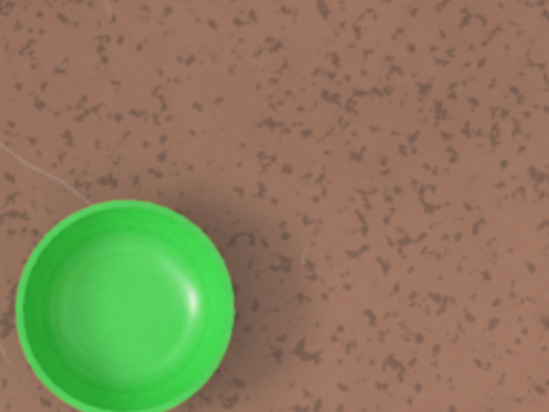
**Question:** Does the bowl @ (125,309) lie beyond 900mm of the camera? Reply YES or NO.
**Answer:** NO

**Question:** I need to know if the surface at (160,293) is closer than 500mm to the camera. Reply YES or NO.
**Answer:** NO

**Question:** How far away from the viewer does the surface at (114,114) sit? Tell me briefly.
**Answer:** The range from the camera to the surface at (114,114) is 636mm.

